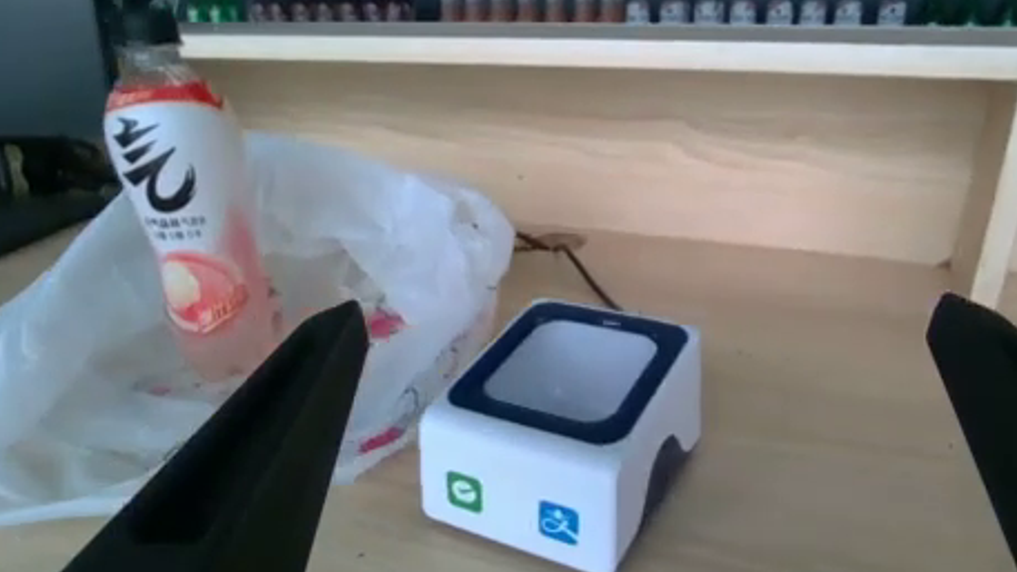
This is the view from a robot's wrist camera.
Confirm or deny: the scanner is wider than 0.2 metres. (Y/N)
N
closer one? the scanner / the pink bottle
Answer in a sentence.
Between the scanner and the pink bottle, the one more in the foreground is the scanner.
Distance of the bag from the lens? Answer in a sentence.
Measured from the camera, the bag is 0.375 metres away.
